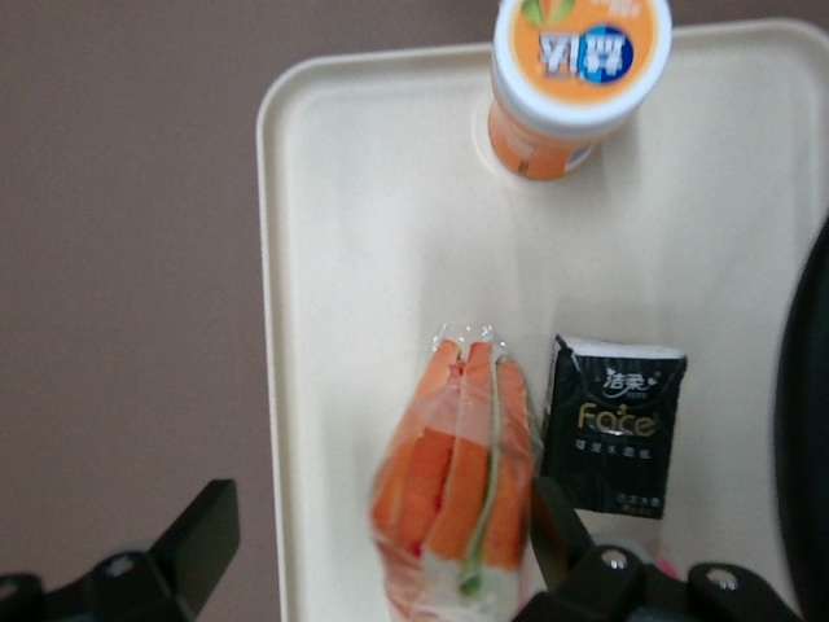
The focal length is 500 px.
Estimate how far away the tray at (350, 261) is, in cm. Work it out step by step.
True size ≈ 24.4 cm
Edges: (266, 329), (787, 316)
Size in pixels = sqrt((787 - 266)^2 + (329 - 316)^2) = 521 px
Depth = focal length * true size / size in pixels = 500 * 24.4 / 521 = 23.4 cm
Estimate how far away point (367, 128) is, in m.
0.241
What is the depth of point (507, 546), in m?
0.141
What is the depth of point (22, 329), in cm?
26.3
